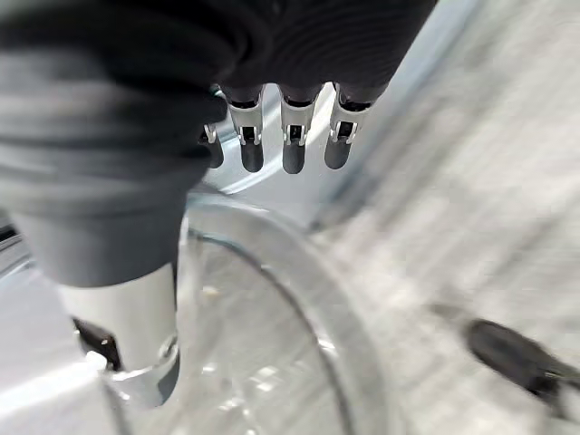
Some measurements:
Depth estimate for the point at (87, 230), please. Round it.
The point at (87, 230) has a depth from the camera of 0.06 meters.
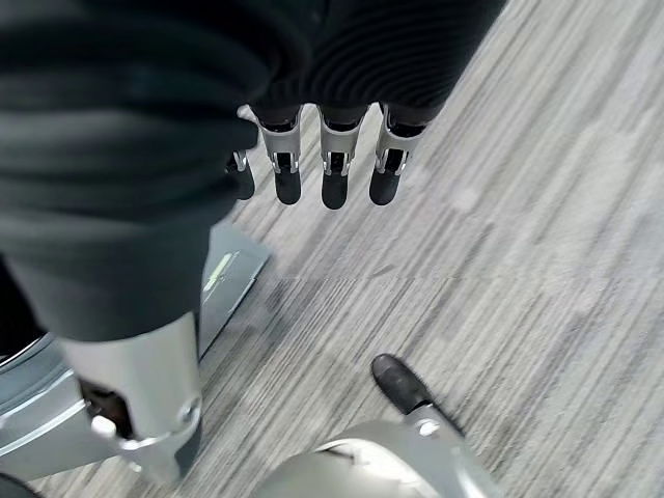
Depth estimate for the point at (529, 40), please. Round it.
The point at (529, 40) has a depth from the camera of 0.66 meters.
